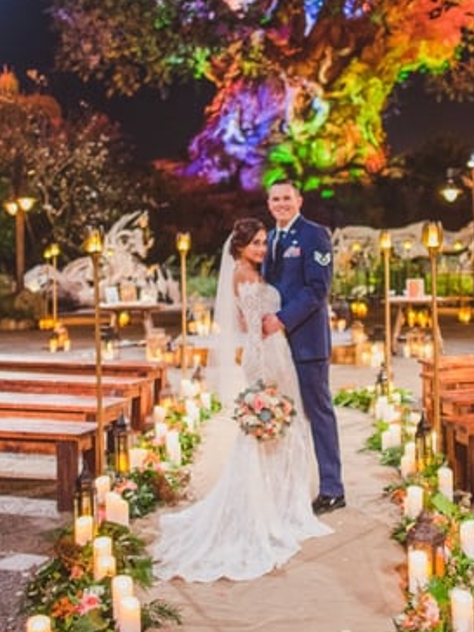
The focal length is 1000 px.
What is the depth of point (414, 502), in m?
5.465
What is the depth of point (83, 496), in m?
5.266
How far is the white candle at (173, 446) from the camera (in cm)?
705.3
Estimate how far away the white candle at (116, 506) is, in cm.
545.5
